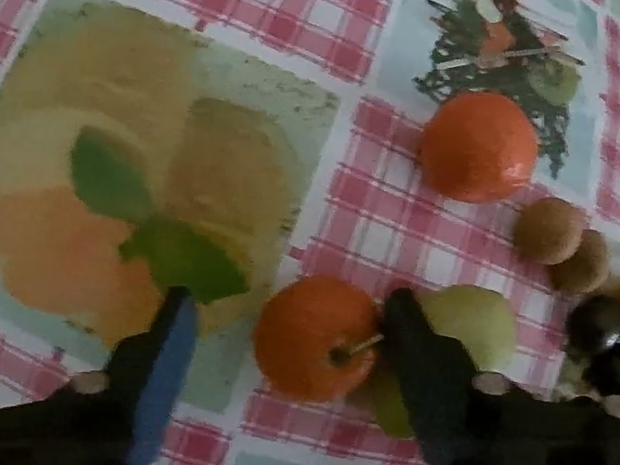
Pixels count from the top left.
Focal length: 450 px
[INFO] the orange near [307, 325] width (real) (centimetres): 2.9
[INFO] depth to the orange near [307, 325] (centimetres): 11.0
